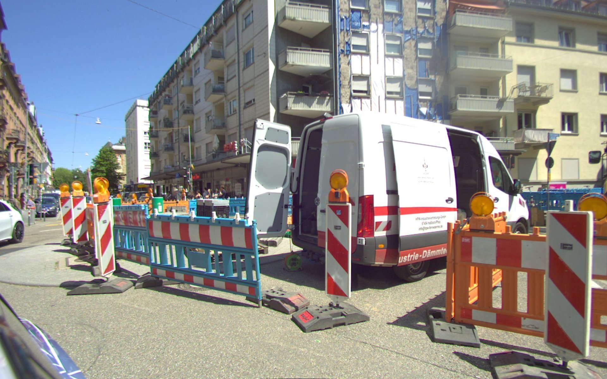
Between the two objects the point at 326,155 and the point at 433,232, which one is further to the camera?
the point at 326,155

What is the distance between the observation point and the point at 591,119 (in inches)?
934

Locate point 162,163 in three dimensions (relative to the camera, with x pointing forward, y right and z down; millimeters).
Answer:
(44610, -19296, -3416)

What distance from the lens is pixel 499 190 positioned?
603 cm

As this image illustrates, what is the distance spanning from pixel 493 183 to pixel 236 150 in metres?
17.4

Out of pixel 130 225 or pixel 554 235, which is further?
pixel 130 225

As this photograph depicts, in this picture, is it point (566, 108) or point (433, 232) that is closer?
point (433, 232)

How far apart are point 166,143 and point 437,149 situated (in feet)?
141

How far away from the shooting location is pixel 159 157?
44666 millimetres

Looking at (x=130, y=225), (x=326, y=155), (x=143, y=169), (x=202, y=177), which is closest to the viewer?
(x=130, y=225)

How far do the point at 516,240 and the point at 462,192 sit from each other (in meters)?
2.36

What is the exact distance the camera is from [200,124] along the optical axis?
3138 cm

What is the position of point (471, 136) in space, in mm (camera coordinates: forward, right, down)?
(5119, 2806, -820)

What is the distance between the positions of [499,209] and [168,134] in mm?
41675

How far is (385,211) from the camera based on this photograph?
3.45 meters

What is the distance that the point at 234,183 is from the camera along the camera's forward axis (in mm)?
25579

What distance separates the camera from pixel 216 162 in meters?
24.5

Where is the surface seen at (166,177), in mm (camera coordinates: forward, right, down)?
(42723, -17877, -1458)

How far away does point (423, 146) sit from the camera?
14.0ft

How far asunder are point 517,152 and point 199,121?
96.9 feet

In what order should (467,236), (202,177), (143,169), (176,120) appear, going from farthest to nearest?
1. (143,169)
2. (176,120)
3. (202,177)
4. (467,236)

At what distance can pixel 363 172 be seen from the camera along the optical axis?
11.0 ft

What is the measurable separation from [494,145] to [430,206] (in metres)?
2.91
